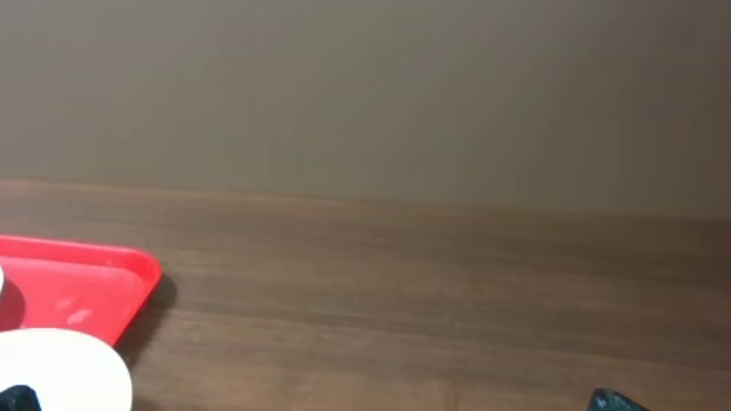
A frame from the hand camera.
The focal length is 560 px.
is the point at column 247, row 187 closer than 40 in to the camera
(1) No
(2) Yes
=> (2) Yes
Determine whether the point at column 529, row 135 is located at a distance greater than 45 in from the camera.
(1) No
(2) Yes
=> (1) No
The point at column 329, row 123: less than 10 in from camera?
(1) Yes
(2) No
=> (2) No
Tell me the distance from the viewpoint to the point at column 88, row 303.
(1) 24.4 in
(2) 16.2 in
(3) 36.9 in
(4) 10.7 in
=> (2) 16.2 in
